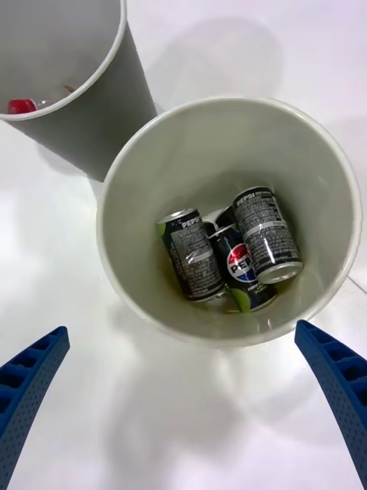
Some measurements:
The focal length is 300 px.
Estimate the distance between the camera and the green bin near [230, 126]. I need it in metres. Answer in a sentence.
Seen from the camera, the green bin near [230, 126] lies at a depth of 0.281 metres.
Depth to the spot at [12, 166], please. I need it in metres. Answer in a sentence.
Along the camera's viewing axis, the spot at [12, 166] is 0.570 metres out.
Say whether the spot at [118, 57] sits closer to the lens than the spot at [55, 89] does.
Yes.
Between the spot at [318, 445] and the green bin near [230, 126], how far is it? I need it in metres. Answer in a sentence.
Measured in 3D, the distance from the green bin near [230, 126] to the spot at [318, 445] is 0.402 metres.
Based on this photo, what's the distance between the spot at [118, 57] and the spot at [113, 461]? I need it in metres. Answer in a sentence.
The distance of the spot at [118, 57] from the spot at [113, 461] is about 0.514 metres.
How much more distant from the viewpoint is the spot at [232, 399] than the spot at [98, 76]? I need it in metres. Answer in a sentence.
How much farther the spot at [232, 399] is than the spot at [98, 76] from the camera: 0.118 metres.
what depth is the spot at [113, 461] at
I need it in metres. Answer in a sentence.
The range from the camera to the spot at [113, 461] is 0.422 metres.
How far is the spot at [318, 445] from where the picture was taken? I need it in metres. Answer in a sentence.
The spot at [318, 445] appears at a camera distance of 0.381 metres.
